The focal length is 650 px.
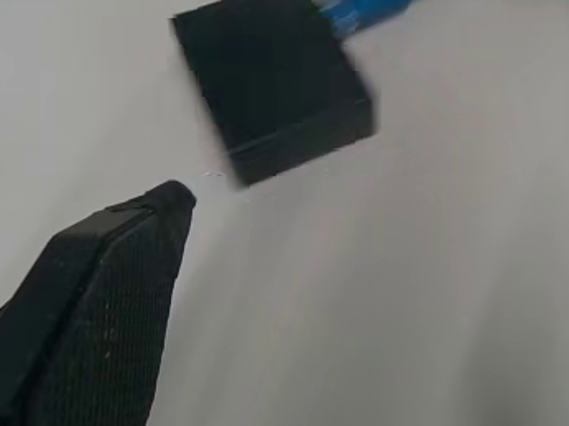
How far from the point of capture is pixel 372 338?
0.163m

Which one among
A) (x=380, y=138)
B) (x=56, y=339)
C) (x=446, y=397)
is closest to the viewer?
(x=56, y=339)

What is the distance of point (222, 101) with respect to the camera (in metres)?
0.181

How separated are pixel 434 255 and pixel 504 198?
2.6 centimetres

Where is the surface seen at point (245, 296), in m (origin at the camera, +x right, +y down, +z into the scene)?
(-0.009, 0.021, 0.173)

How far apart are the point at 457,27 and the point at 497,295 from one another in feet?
0.294

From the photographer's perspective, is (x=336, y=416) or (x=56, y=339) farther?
(x=336, y=416)

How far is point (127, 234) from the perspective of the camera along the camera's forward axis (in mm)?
82

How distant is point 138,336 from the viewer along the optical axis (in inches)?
3.34

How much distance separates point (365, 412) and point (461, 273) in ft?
0.138

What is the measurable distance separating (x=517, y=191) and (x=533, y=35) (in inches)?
2.24

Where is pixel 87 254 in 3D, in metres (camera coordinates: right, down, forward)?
(-0.022, 0.004, 0.077)

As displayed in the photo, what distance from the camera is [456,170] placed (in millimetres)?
180

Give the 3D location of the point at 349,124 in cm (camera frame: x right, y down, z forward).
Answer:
(1.9, -2.5, 18.2)

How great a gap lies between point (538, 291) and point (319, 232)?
0.194ft

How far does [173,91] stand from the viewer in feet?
0.675

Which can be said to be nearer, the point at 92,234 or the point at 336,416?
the point at 92,234

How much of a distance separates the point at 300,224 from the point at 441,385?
56mm

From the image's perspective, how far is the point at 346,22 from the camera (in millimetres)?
204

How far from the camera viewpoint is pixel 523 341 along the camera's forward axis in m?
0.156

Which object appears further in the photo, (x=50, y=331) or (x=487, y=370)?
(x=487, y=370)

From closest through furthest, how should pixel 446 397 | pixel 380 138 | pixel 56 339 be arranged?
pixel 56 339 < pixel 446 397 < pixel 380 138

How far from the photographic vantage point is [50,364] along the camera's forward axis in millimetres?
65
